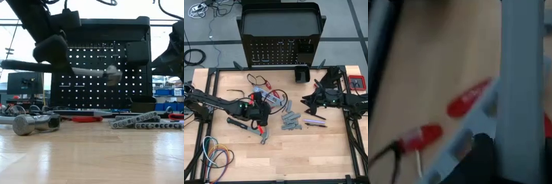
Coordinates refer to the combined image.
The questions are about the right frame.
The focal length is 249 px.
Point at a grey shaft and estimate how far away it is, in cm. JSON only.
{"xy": [520, 81], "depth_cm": 9.8}
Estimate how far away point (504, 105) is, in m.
0.098
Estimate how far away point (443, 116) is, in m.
0.309
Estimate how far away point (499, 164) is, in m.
0.091
